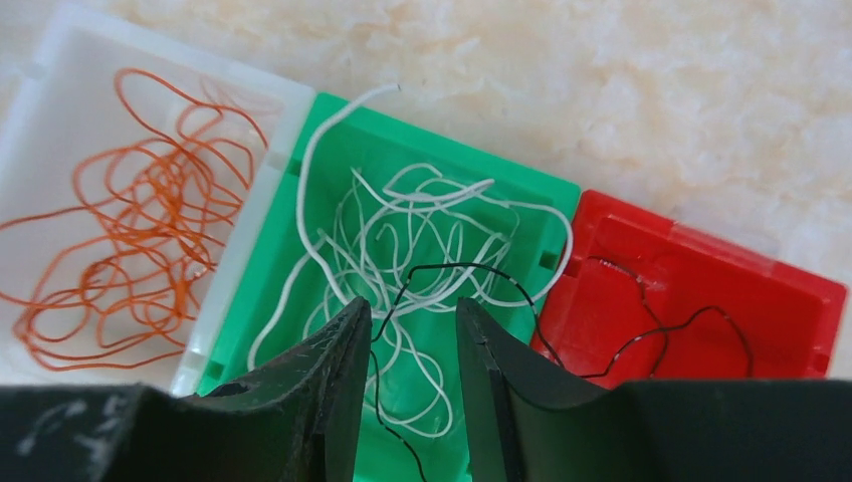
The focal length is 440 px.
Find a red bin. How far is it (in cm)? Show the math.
Position in the image: (764, 291)
Edges: (563, 275), (825, 374)
Apparent size = √((825 − 563)² + (374 − 275)²) = 280 px
Actual size ≈ 11.7 cm
Distance = focal length × actual size / apparent size = 440 × 11.7 / 280 = 18.4 cm
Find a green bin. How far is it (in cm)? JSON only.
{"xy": [482, 161], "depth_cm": 18.5}
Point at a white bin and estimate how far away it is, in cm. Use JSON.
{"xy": [60, 60], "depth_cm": 19.0}
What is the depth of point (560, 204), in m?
0.182
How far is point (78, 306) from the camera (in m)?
0.240
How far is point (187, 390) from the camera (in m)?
0.174
